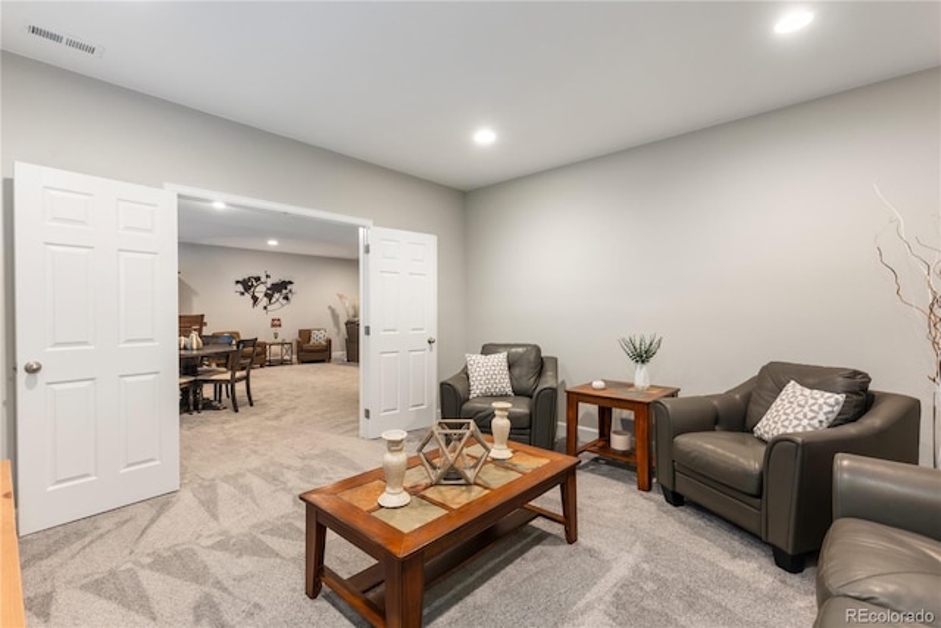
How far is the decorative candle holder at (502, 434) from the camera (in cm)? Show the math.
Edge pixels: (501, 401), (501, 459)
Physical size ≈ 30.8 cm
Apparent size = 459 − 401 = 58 px
Focal length ≈ 430 px
Distance = focal length × physical size / apparent size = 430 × 30.8 / 58 = 228.3 cm
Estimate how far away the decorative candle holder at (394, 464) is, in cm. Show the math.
Edge pixels: (394, 429), (394, 508)
Physical size ≈ 31.3 cm
Apparent size = 508 − 429 = 79 px
Distance = focal length × physical size / apparent size = 430 × 31.3 / 79 = 170.4 cm
